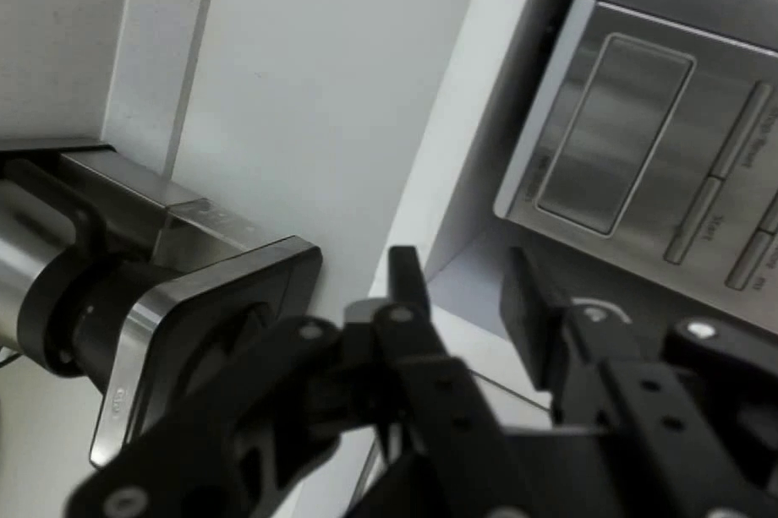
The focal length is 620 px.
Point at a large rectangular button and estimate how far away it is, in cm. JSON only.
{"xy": [641, 73], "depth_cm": 22.0}
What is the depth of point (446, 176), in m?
0.245
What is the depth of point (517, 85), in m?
0.258
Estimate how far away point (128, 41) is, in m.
0.729
